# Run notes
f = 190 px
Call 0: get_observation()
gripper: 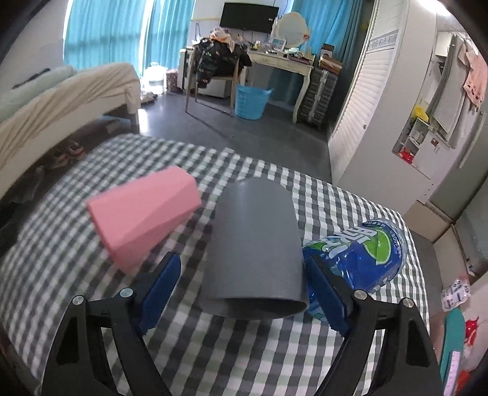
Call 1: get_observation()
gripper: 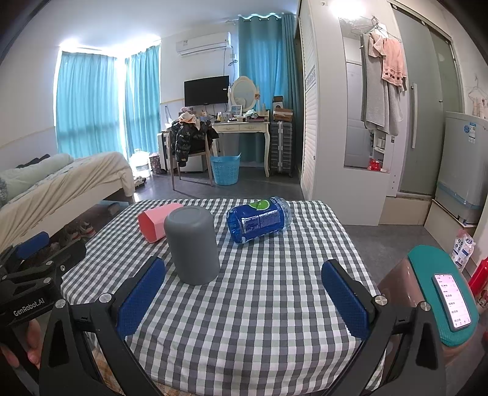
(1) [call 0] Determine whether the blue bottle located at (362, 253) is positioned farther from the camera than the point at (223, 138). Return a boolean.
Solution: false
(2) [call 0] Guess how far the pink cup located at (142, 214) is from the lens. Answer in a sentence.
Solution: The distance from the camera to the pink cup located at (142, 214) comes out to 12.3 cm.
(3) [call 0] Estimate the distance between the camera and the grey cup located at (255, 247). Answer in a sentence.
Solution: The distance from the camera to the grey cup located at (255, 247) comes out to 10.1 cm.
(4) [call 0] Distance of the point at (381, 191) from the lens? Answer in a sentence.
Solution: The picture puts the point at (381, 191) at a depth of 96.0 cm.
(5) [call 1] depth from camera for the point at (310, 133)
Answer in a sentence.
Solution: The distance from the camera to the point at (310, 133) is 137.5 cm.
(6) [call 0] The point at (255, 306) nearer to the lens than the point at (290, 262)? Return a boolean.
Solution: false
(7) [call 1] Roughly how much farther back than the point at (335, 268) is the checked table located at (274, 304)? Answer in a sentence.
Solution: The camera's distance to the checked table located at (274, 304) is greater than its distance to the point at (335, 268) by 13.3 cm.
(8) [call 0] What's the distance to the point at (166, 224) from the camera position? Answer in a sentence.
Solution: The distance from the camera to the point at (166, 224) is 14.1 cm.
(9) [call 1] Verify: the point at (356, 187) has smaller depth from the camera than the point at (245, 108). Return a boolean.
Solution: true
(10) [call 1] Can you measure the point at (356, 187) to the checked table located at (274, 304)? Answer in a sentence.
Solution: The point at (356, 187) and the checked table located at (274, 304) sit about 122.4 cm from each other.
